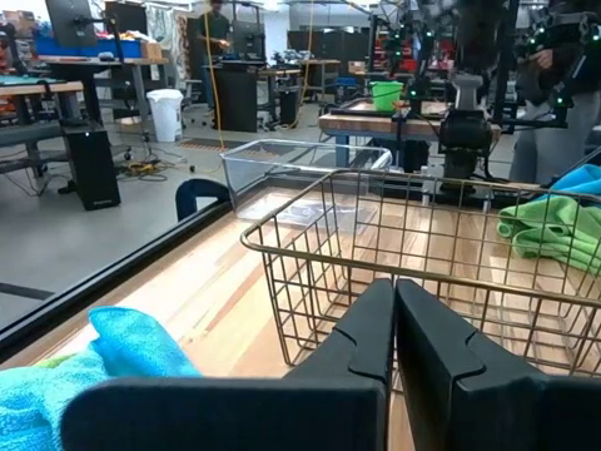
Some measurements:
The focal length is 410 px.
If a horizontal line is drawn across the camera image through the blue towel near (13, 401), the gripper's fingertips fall above it.
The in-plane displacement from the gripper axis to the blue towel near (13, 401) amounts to 0.232 meters left and 0.136 meters down.
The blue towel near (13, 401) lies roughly 0.289 meters from the fingertips.
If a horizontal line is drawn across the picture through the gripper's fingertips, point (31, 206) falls above it.
